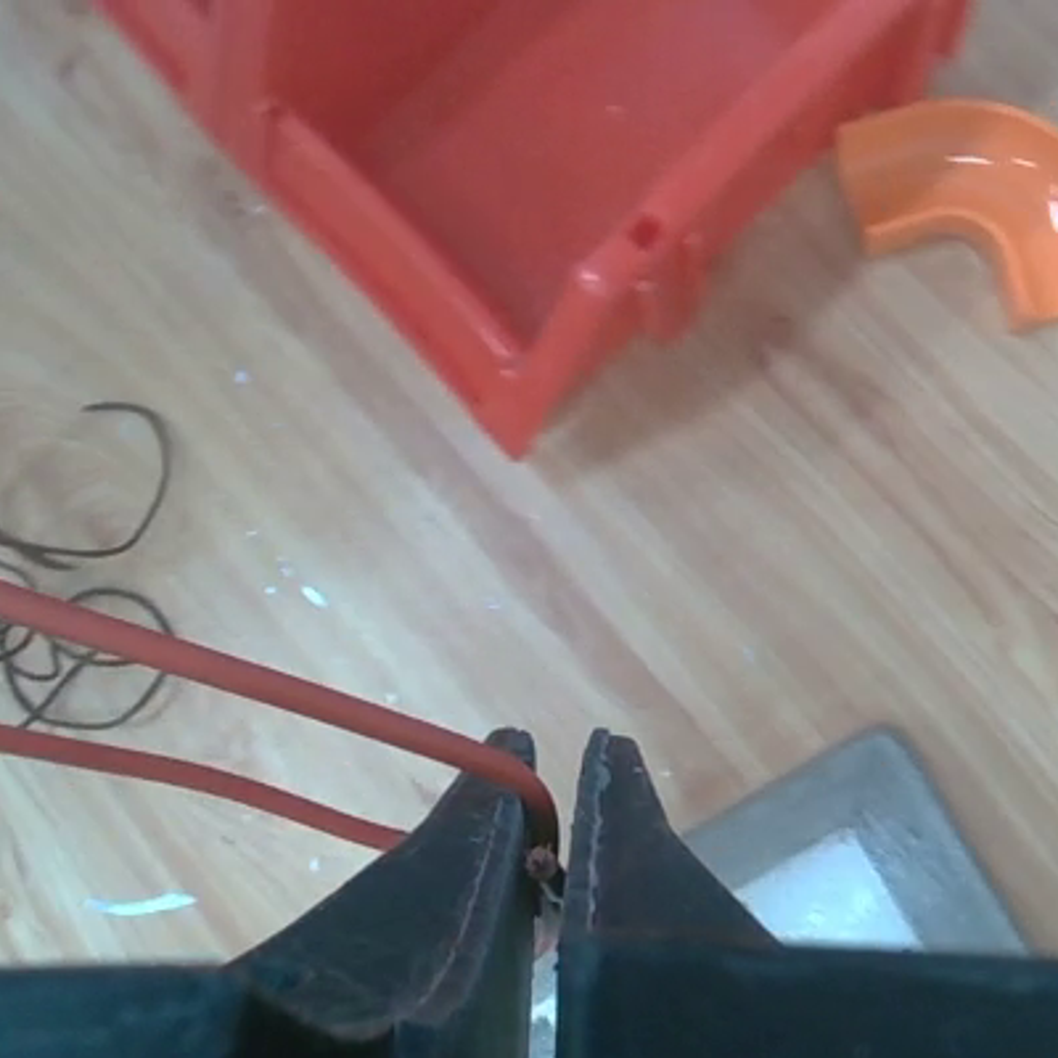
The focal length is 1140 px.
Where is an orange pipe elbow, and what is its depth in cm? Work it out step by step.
Position in the image: (958, 170)
Endpoints: (952, 102), (1026, 326)
Size in pixels = sqrt((1026 - 952)^2 + (326 - 102)^2) = 236 px
True size: about 6.2 cm
Depth = focal length * true size / size in pixels = 1140 * 6.2 / 236 = 29.9 cm
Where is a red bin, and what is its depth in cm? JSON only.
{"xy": [525, 152], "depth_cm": 32.9}
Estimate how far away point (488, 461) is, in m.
0.330
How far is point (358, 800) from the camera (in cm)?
33.2
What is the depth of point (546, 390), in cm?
27.6
